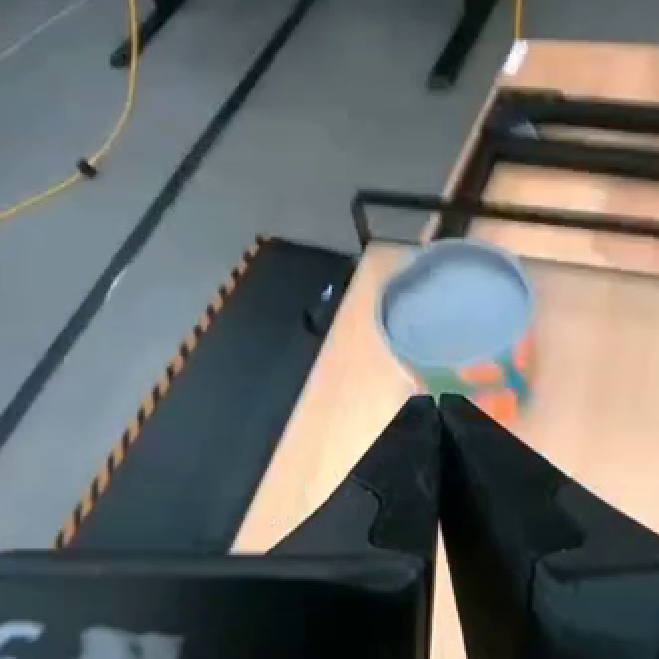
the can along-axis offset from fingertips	0.152 m
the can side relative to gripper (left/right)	right
